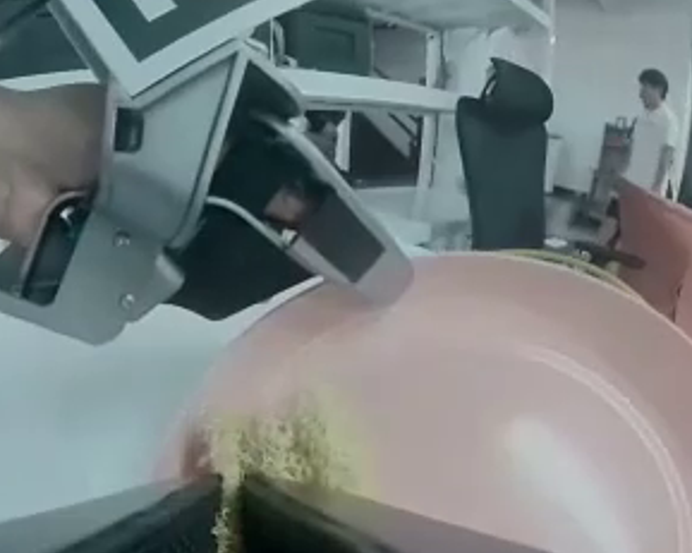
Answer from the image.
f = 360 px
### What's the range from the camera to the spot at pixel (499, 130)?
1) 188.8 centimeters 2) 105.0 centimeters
2

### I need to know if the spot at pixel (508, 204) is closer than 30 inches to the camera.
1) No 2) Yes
1

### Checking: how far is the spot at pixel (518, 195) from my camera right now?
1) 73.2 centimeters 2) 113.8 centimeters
2

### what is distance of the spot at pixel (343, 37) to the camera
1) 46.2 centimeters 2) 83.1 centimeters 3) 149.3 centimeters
2

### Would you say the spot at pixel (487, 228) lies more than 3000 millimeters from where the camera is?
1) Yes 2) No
2

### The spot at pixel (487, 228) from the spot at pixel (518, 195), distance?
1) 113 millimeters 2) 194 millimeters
2

